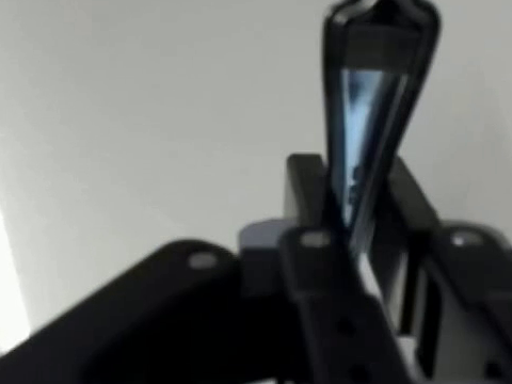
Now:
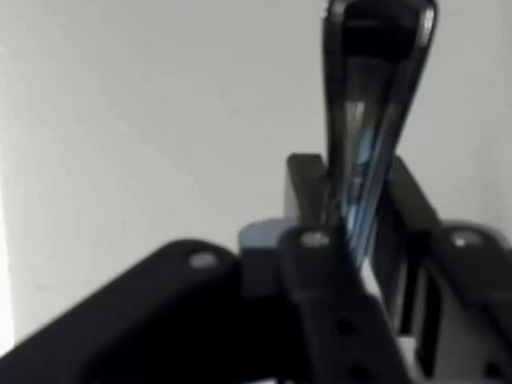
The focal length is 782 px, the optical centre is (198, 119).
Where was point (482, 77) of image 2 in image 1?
[444, 64]
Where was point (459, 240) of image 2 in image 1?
on the gripper
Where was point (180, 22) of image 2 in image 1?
[180, 62]
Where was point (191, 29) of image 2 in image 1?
[191, 66]
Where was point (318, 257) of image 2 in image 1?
on the gripper
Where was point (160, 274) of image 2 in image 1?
on the gripper
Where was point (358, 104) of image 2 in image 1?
moved
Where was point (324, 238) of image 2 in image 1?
on the gripper
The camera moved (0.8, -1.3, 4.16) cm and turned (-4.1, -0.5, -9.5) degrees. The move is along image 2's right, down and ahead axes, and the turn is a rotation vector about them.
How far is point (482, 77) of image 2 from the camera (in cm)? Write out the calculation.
Match in image 1: (444, 64)
Lens distortion: small
Corrected for the turn = (444, 64) rotated by (4.1, 0.5, 9.5) degrees = (463, 50)
Shift in y = 50 - 77 = -27 px
Pixels from centre = 50 - 119 = -69 px
Depth = (focal length × move down - pixels from centre × move ahead) / shift = (782 × (-1.3) - (-69) × 4.16) / (-27) = (-1016.6 - (-287.04)) / (-27) = -729.56 / (-27) = 27.0 cm
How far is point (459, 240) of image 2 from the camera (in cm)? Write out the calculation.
Match in image 1: it moves with the camera, so can't triangulate
Depth by eye ≈ 12.8 cm
